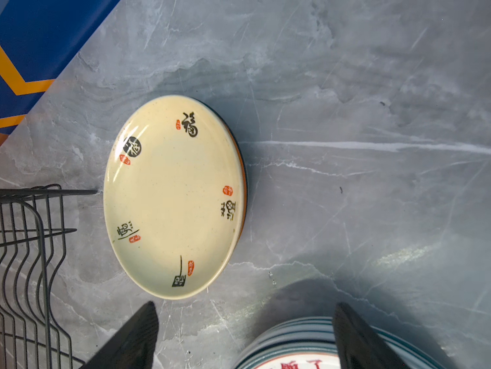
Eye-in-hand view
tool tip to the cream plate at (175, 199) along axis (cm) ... 11.1
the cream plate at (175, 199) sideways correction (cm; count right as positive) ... -6.4
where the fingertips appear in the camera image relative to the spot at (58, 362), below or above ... above
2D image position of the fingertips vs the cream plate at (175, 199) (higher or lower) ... lower
